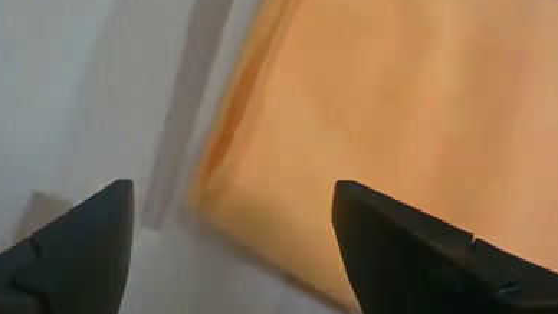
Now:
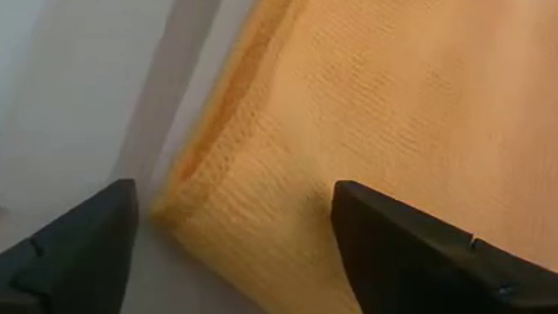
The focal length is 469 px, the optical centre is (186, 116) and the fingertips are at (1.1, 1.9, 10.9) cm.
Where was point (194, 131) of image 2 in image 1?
[209, 139]
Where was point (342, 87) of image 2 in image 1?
[316, 100]
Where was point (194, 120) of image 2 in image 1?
[207, 131]
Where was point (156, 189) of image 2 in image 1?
[185, 183]
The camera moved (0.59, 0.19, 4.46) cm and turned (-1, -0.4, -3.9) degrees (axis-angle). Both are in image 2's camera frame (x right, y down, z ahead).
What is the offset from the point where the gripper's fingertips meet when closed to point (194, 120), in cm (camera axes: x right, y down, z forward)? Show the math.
Same point in image 1: (207, 131)
Lens distortion: small
Without the rotation = (207, 131) rotated by (1, 0.4, 3.9) degrees = (209, 124)
Shift in x = 209 - 194 = 15 px
Pixels from centre = 209 - 186 = 23 px
Depth = (focal length × move right - pixels from centre × move ahead) / shift = (469 × 0.59 - 23 × 4.46) / 15 = (276.71 - 102.58) / 15 = 174.13 / 15 = 11.6 cm
Right of the camera = (x - centre x) × depth / focal length = (194 - 186) × 11.6 / 469 = 0.2 cm
Down from the camera = (y - centre y) × depth / focal length = (120 - 116) × 11.6 / 469 = 0.1 cm
Offset = (right, down, depth) - fingertips = (0.2, 0.1, 11.6) - (1.1, 1.9, 10.9) = (-0.9, -1.8, 0.7) cm
Is that point where the fingertips would close? maybe
